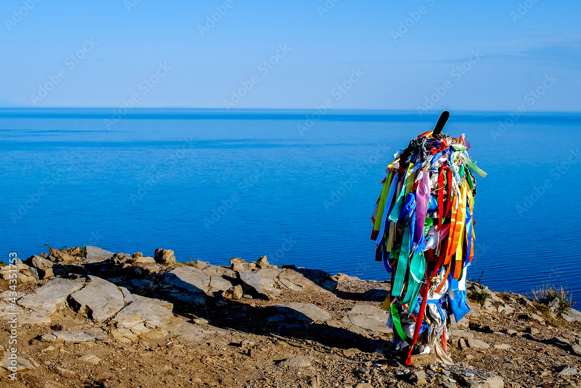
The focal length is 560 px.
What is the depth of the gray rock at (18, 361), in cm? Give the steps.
Edges: (3, 356), (34, 368)
Actual size ~ 34.0 cm
Apparent size = sqrt((34 - 3)**2 + (368 - 356)**2) = 33 px
Distance from the camera = focal length * actual size / apparent size = 560 * 34.0 / 33 = 577.0 cm
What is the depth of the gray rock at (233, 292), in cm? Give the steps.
Edges: (221, 294), (242, 293)
Actual size ~ 33.8 cm
Apparent size = sqrt((242 - 221)**2 + (294 - 293)**2) = 21 px
Distance from the camera = focal length * actual size / apparent size = 560 * 33.8 / 21 = 901.3 cm
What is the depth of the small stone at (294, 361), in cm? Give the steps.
Edges: (281, 363), (310, 363)
Actual size ~ 35.4 cm
Apparent size = 310 - 281 = 29 px
Distance from the camera = focal length * actual size / apparent size = 560 * 35.4 / 29 = 683.6 cm
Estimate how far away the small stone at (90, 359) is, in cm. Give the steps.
Edges: (79, 357), (100, 360)
Actual size ~ 23.7 cm
Apparent size = sqrt((100 - 79)**2 + (360 - 357)**2) = 21 px
Distance from the camera = focal length * actual size / apparent size = 560 * 23.7 / 21 = 632.0 cm
